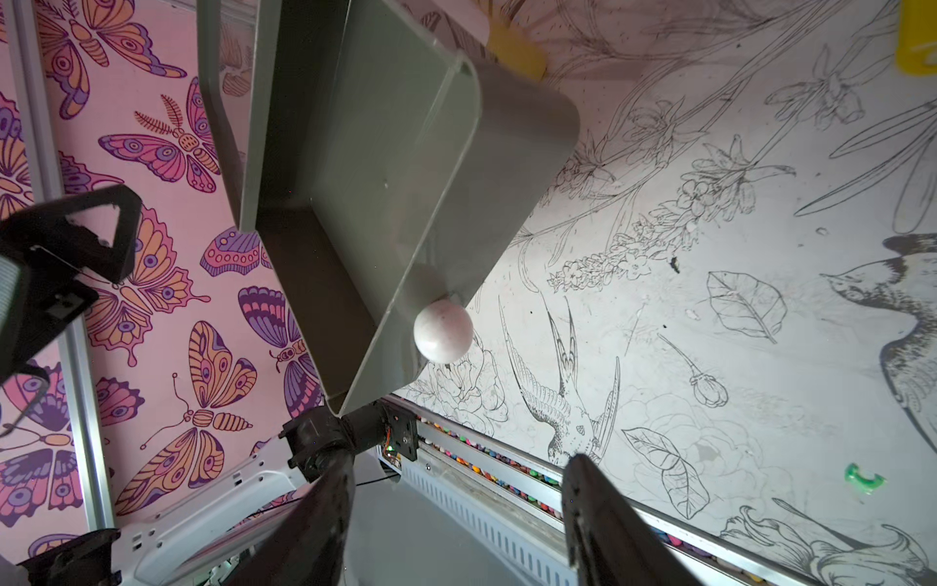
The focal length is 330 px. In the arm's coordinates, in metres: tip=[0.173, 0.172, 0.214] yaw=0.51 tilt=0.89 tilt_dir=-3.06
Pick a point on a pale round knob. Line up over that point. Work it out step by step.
Pale round knob: pixel (444, 322)
Going straight down, the gripper lands at: (683, 337)
Error right in the image ≈ -0.047 m
Error up in the image ≈ 0.029 m
Image right, in the arm's axes = (cos(yaw), sin(yaw)) = (cos(0.51), sin(0.51)) = (0.873, 0.488)
Image up, in the arm's axes = (-sin(yaw), cos(yaw)) = (-0.488, 0.873)
Move = error right · image right + error up · image up = -0.047 · (0.873, 0.488) + 0.029 · (-0.488, 0.873) = (-0.055, 0.002) m
Target = tip + move = (0.173, 0.172) + (-0.055, 0.002) = (0.118, 0.174) m
Distance to move = √((-0.055)² + 0.002²) = 0.055 m
Already lined up (within 0.02 m)? 0.055 ≥ 0.02, so no
